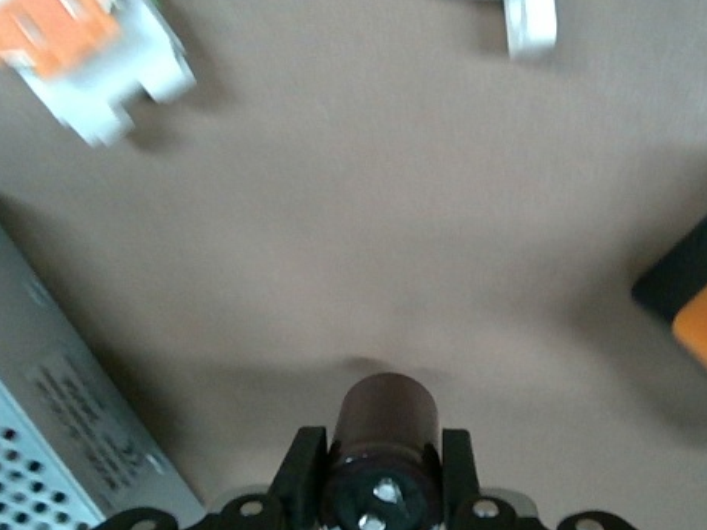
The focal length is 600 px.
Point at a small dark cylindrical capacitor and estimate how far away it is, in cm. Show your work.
Pixel: (381, 461)
Edge pixels: (329, 464), (440, 464)
Apparent size = 440 - 329 = 111 px
Physical size ≈ 2.7 cm
Depth = focal length × physical size / apparent size = 600 × 2.7 / 111 = 14.6 cm
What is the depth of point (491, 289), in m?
0.191
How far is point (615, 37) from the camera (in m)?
0.176
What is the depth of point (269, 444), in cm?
19.7
